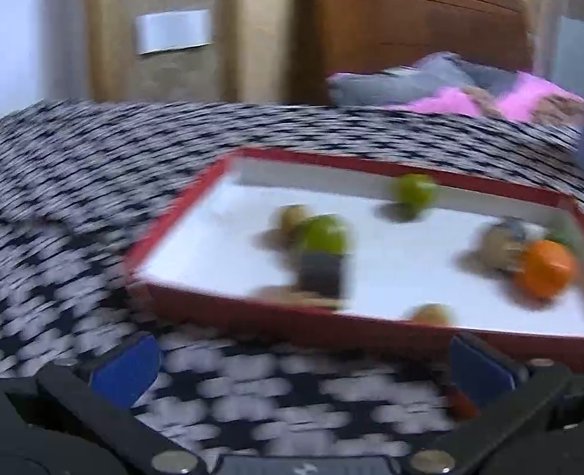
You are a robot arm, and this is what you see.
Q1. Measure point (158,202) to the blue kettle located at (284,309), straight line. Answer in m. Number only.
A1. Not in frame

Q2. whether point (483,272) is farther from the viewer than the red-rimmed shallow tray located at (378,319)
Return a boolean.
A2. True

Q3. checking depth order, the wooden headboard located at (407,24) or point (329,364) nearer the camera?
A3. point (329,364)

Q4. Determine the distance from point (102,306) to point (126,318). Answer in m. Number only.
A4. 0.024

